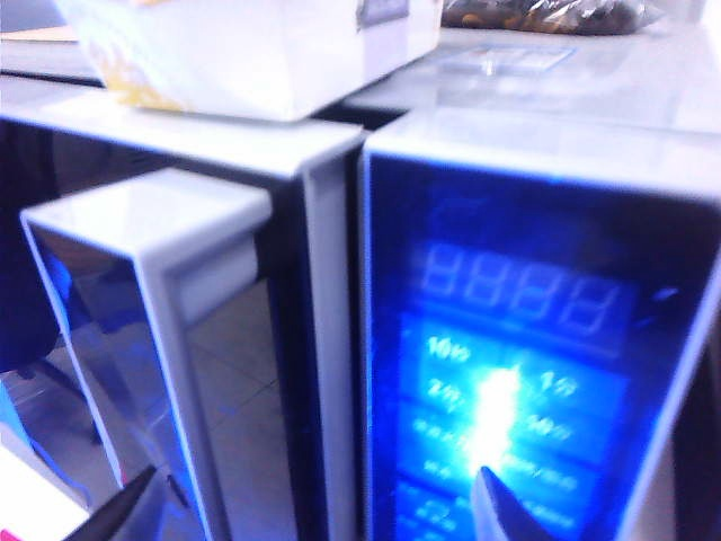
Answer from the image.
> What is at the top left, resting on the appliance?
a white box with yellow markings
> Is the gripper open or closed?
The gripper is open, with its two fingers spread wide apart.
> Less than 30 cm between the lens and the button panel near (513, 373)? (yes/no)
Yes
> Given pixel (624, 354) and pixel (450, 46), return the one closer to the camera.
pixel (624, 354)
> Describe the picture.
A close-up of a microwave with a large door handle and a control panel lit by bright blue glare, with a white box resting on top.
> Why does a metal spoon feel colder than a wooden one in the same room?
Metal conducts heat away from your hand faster than wood does.
